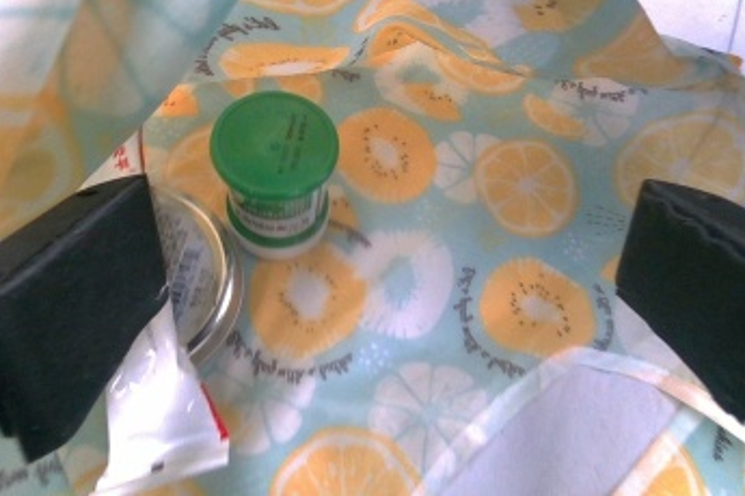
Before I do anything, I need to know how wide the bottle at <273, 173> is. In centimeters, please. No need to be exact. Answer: 3 cm
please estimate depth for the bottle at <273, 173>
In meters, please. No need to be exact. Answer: 0.15 m.
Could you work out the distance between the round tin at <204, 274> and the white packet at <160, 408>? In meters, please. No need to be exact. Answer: Around 0.06 m, point to point.
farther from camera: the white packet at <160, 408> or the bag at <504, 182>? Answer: The bag sits farther back.
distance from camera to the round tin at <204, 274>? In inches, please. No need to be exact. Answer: 6 in, roughly.
